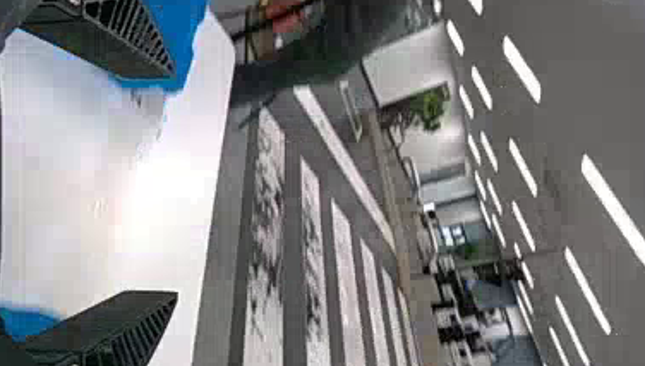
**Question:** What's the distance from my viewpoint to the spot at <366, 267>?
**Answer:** about 4431mm

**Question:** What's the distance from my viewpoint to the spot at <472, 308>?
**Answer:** about 7162mm

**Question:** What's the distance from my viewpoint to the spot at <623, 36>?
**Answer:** about 2911mm

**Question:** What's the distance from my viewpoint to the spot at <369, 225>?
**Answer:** about 5346mm

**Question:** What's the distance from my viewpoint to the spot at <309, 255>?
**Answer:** about 3002mm

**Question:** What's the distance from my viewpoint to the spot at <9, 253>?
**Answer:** about 309mm

